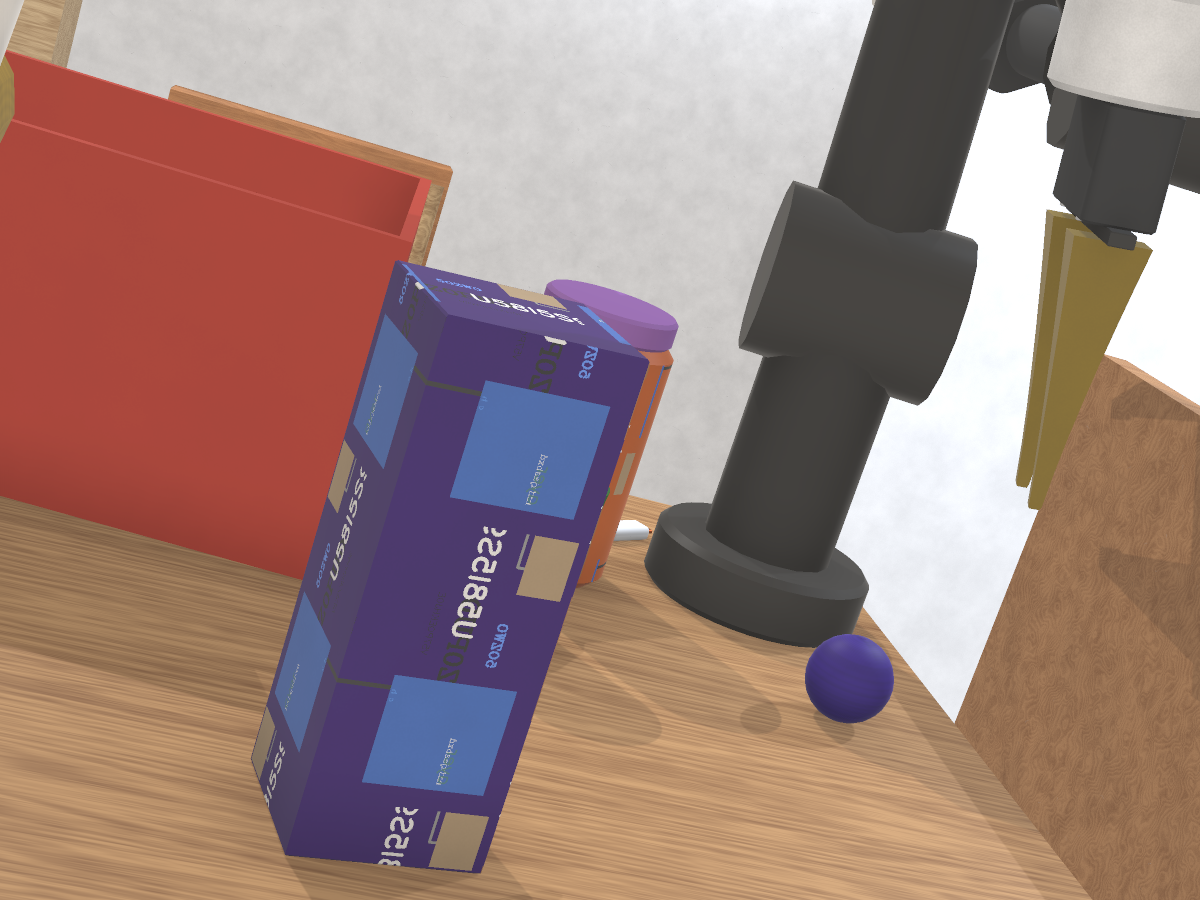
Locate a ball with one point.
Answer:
(849, 678)

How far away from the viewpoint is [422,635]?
0.641 metres

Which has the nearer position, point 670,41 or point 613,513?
point 613,513

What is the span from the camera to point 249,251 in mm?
856

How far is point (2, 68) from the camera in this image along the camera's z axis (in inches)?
28.89

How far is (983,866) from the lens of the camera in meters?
0.830

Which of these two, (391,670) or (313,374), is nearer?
(391,670)

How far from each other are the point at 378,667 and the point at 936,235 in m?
0.485

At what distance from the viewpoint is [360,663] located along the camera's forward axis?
2.090ft

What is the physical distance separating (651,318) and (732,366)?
3.411 metres

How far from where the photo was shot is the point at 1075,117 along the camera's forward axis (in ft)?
2.639

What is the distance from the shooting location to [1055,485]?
1267 mm

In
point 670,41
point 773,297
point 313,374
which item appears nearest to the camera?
point 313,374

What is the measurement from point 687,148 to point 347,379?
134.33 inches

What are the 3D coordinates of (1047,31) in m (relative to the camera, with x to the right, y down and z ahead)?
(0.257, -0.240, 1.092)

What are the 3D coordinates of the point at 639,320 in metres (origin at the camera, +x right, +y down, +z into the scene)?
(0.020, -0.066, 0.964)

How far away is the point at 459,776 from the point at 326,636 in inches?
2.68

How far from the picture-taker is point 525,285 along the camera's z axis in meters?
4.260
